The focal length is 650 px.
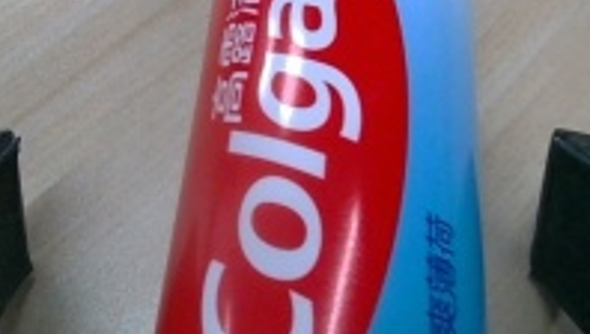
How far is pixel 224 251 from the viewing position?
71 millimetres

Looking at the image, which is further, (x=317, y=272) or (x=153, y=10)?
(x=153, y=10)

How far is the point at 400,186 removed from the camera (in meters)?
0.07

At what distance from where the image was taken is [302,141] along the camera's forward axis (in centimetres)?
7.6

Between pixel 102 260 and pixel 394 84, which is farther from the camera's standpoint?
pixel 102 260

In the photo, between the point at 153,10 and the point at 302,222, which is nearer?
the point at 302,222

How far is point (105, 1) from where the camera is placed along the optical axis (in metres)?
0.12

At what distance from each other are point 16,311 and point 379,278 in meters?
0.06

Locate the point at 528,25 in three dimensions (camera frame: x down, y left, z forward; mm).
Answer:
(-28, -46, 132)

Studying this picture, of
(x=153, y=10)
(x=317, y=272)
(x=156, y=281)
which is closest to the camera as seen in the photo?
(x=317, y=272)

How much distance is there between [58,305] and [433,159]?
0.201 feet

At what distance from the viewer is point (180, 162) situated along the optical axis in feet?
0.36

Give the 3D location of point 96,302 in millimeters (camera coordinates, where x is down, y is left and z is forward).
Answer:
(21, 31, 100)

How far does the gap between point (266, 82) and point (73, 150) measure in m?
0.05

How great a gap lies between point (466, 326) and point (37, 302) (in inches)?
2.53

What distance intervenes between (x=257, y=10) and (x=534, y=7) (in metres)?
0.07

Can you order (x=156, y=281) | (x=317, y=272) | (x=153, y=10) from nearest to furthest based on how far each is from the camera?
(x=317, y=272) < (x=156, y=281) < (x=153, y=10)

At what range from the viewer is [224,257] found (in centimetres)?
7.1

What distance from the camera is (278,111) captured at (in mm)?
79

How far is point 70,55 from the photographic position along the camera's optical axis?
0.12 meters

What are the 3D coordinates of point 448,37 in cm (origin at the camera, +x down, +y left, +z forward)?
(-1.8, -2.1, 9.1)

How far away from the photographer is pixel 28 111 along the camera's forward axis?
112 mm
